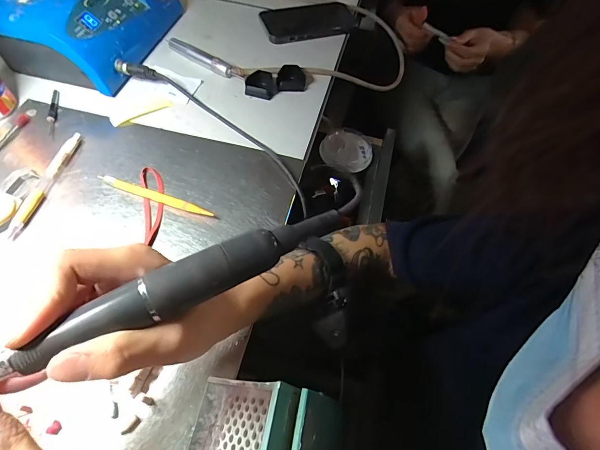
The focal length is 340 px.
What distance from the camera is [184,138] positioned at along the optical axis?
1.383 feet

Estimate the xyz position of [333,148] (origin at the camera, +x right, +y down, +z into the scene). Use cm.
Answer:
(5.5, -12.8, 57.1)

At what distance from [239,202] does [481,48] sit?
538mm

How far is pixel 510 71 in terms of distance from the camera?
0.88 m

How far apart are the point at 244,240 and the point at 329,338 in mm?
139

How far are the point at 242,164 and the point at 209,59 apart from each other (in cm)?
19.0

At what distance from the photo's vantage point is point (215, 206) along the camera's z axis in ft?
1.20

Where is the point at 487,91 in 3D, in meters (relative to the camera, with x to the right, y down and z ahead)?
(0.497, -0.356, 0.915)

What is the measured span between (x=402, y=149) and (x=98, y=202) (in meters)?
0.60

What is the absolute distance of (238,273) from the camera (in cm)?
19.2

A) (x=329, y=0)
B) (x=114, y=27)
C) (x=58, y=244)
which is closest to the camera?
(x=58, y=244)

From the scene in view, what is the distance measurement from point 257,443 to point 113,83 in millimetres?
448

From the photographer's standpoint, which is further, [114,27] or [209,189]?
[114,27]

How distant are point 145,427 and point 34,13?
0.47m

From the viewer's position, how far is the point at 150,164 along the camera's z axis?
388 mm

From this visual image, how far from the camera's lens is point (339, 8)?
0.60 m

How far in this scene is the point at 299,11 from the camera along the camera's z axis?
589 millimetres

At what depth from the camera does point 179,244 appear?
1.117 ft

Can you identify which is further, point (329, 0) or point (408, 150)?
point (408, 150)

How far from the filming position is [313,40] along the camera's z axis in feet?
1.80

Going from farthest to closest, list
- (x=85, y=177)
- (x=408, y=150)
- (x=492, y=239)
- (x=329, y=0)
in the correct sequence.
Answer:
(x=408, y=150), (x=329, y=0), (x=85, y=177), (x=492, y=239)

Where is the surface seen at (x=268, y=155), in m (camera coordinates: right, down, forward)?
(-0.037, -0.083, 0.409)

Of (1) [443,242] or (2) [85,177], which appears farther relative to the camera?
(2) [85,177]
